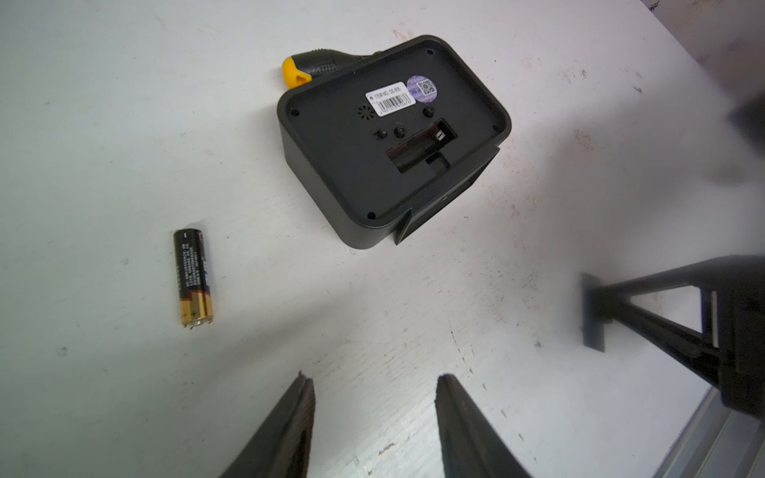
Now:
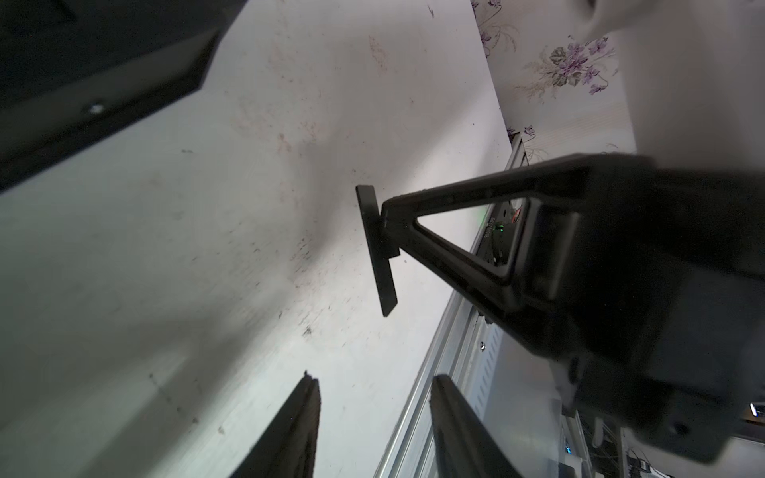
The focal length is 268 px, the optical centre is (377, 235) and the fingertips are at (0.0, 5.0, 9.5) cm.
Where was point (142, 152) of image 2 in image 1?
[448, 218]
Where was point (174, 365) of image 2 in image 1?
[462, 331]
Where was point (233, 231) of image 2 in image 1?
[488, 262]
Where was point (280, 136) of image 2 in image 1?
[512, 206]
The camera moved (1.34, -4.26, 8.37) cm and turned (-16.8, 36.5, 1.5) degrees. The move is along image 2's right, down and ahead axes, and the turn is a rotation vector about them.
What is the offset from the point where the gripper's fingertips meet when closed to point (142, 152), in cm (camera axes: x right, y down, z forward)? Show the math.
In image 1: (448, 218)
Lens distortion: small
Without the rotation = (448, 218) rotated by (16.8, -36.5, -1.5) degrees = (266, 130)
Parallax in x = 266 − 142 = 124 px
Pixels from centre = 266 − 377 = -111 px
Depth = (focal length × move right − pixels from centre × move ahead) ÷ parallax = (268 × 1.34 − (-111) × 8.37) ÷ 124 = (359.12 − (-929.07)) ÷ 124 = 1288.19 ÷ 124 = 10.4 cm
Right of the camera ≈ -9.2 cm
Down from the camera ≈ -3.0 cm
From the fingertips = (right, down, depth) − fingertips = (-9.2, -3.0, 10.4) − (0.0, 5.0, 9.5) = (-9.2, -8.0, 0.9) cm
Between the fingers? no
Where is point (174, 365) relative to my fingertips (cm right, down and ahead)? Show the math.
In image 1: (462, 331)
Lens distortion: small
Without the rotation = (462, 331) rotated by (16.8, -36.5, -1.5) degrees = (285, 247)
Parallax in y = 247 − 365 = -118 px
Pixels from centre = 247 − 235 = 12 px
Depth = (focal length × move down − pixels from centre × move ahead) ÷ parallax = (268 × (-4.26) − 12 × 8.37) ÷ (-118) = (-1141.68 − 100.44) ÷ (-118) = -1242.12 ÷ (-118) = 10.5 cm
Right of the camera ≈ -8.0 cm
Down from the camera ≈ 4.8 cm
From the fingertips = (right, down, depth) − fingertips = (-8.0, 4.8, 10.5) − (0.0, 5.0, 9.5) = (-8.0, -0.2, 1.0) cm
Between the fingers? no
